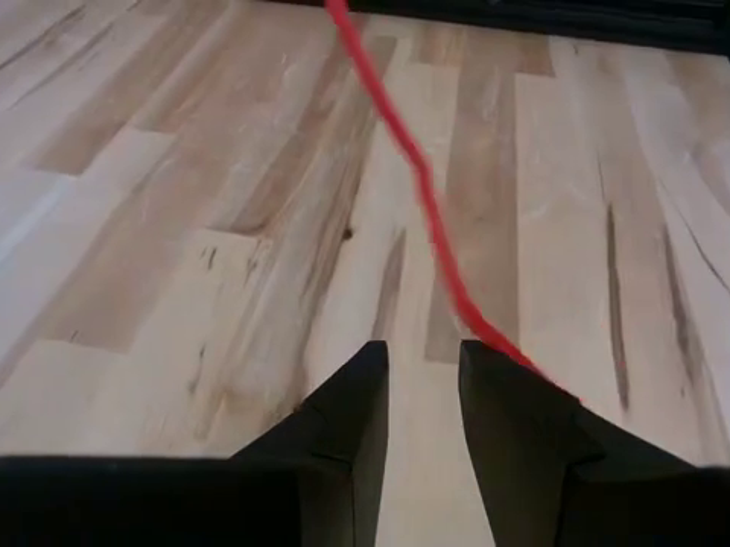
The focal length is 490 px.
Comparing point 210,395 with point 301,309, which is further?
point 301,309

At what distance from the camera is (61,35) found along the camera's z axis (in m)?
0.41

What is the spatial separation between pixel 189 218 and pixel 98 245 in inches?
1.93

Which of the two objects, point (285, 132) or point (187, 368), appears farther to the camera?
point (285, 132)

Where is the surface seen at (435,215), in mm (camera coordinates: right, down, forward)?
(41, -34, 285)

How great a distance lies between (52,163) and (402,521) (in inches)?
11.42

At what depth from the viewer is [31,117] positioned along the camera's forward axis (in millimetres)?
333

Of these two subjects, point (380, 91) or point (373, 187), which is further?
point (380, 91)

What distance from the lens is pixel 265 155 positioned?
31.6 centimetres

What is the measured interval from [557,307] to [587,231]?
63 millimetres

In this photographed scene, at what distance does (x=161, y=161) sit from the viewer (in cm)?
30.8

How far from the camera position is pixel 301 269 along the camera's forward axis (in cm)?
25.5

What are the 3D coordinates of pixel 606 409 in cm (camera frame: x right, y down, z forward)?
(10.4, 5.9, 21.1)

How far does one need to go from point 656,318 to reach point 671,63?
0.29 m

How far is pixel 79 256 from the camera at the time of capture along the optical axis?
256mm

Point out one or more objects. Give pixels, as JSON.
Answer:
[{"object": "red cord", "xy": [435, 230]}]

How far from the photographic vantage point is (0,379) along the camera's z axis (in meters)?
0.21

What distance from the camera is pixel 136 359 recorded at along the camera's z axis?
218mm
